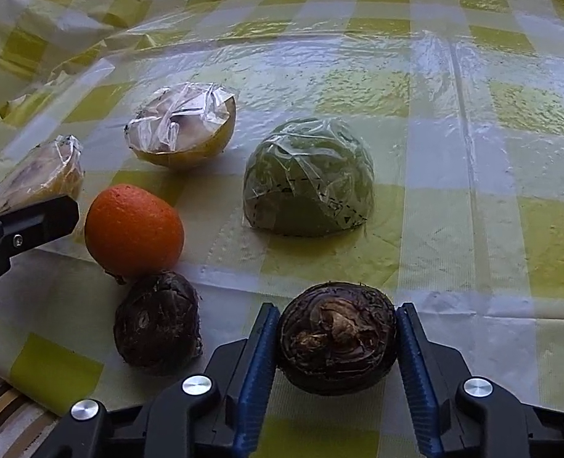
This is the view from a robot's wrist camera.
| 3D dist the spot at pixel [145, 18] to the spot at pixel [490, 121] | 44.5 cm |
| the spot at pixel [44, 294] depth value | 17.2 cm |
| the spot at pixel [172, 264] camera depth | 15.3 cm |
